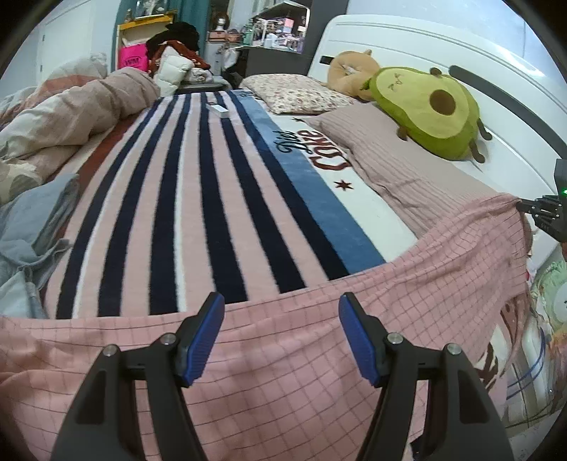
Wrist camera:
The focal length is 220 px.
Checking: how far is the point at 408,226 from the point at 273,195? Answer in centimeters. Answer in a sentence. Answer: Going straight from the point at 408,226 to the point at 273,195 covers 24.2 centimetres.
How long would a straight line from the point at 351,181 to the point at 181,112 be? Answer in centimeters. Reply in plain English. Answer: Straight-line distance, the point at 351,181 to the point at 181,112: 63.3 centimetres.
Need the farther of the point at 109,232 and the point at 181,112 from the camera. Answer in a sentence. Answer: Out of the point at 109,232 and the point at 181,112, the one further from the camera is the point at 181,112.
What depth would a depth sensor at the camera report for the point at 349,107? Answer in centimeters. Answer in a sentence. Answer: The point at 349,107 is at a depth of 56.1 centimetres.
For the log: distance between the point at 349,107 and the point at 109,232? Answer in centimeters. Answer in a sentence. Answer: The point at 349,107 and the point at 109,232 sit about 68.1 centimetres from each other.
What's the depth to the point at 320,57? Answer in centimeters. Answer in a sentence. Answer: The image puts the point at 320,57 at a depth of 96.8 centimetres.
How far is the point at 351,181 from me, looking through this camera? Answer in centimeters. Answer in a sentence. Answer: In this image, the depth of the point at 351,181 is roughly 41.3 centimetres.
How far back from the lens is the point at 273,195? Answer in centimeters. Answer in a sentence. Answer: From where the picture was taken, the point at 273,195 is about 34.7 centimetres away.
